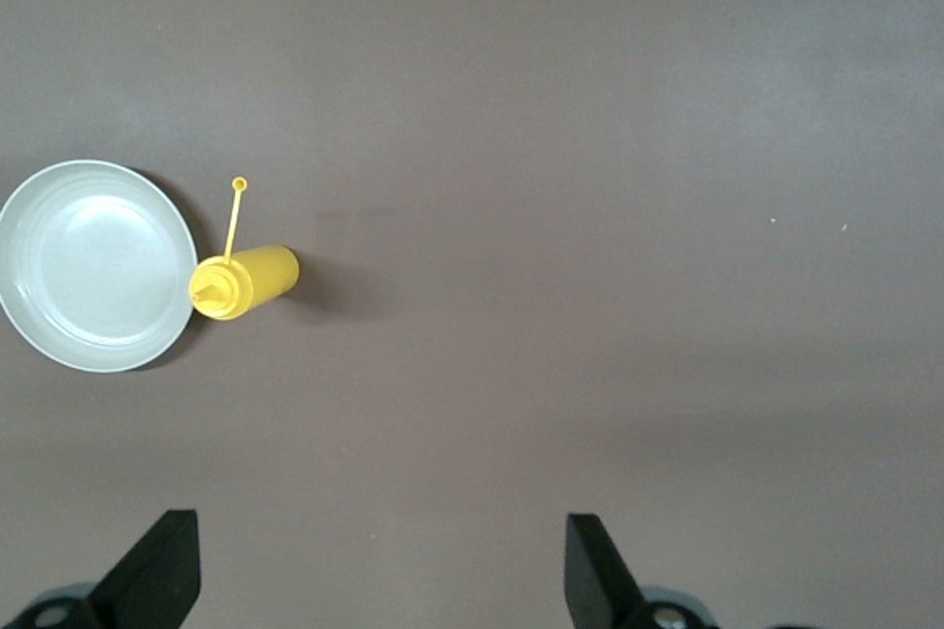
Question: Check: the yellow squeeze bottle at pixel (232, 284) lies to the left of the end effector? (yes/no)
Answer: Yes.

Question: How far in front of the tool tip does the yellow squeeze bottle at pixel (232, 284) sit along the tool axis, ignoring sideways offset?
Answer: 30.1 cm.

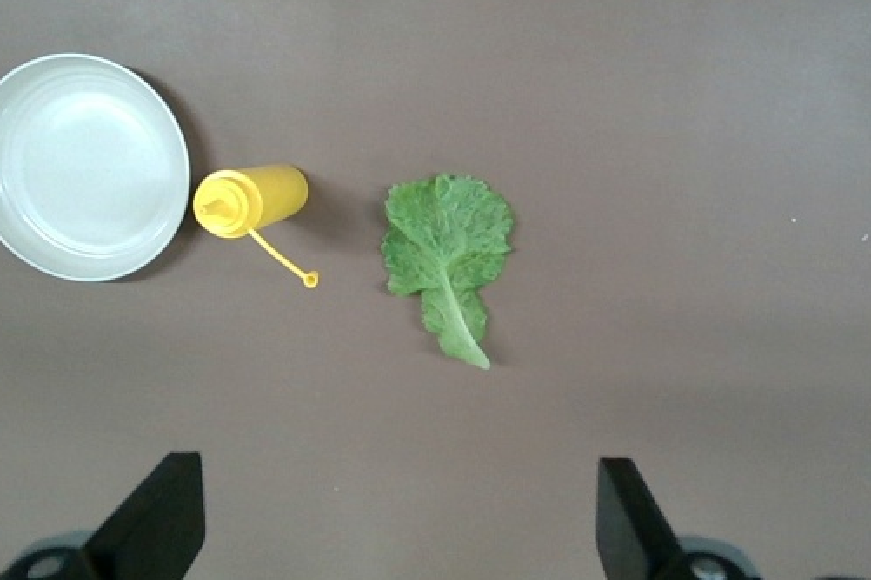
Question: Check: the yellow squeeze bottle at pixel (240, 200) lies to the left of the end effector? (yes/no)
Answer: Yes.

Question: How far in front of the tool tip does the yellow squeeze bottle at pixel (240, 200) sit along the tool axis, ignoring sideways offset?
Answer: 31.1 cm.

